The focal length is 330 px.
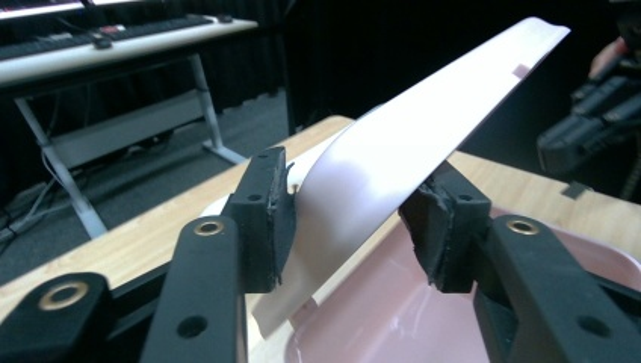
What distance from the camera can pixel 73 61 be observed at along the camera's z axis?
0.93 meters

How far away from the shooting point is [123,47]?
1.04 metres

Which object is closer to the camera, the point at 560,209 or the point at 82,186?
the point at 560,209

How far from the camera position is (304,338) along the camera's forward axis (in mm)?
208

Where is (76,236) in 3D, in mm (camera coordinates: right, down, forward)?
(-1073, 241, 1429)

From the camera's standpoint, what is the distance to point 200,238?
0.227 ft

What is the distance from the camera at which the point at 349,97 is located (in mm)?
1516

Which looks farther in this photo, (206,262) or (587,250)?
(587,250)

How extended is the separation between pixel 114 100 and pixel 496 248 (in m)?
2.14

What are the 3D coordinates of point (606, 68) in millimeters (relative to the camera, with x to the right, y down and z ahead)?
(223, -88, 254)

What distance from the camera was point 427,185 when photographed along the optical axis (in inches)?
3.55

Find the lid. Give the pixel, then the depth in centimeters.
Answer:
(422,129), 8.9 centimeters

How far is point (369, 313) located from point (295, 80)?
1350 mm

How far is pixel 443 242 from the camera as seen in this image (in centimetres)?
8.1

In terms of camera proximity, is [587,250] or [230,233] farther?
[587,250]

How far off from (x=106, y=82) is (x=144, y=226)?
164.1 centimetres

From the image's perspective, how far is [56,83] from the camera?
3.014ft

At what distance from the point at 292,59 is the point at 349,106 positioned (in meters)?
0.34
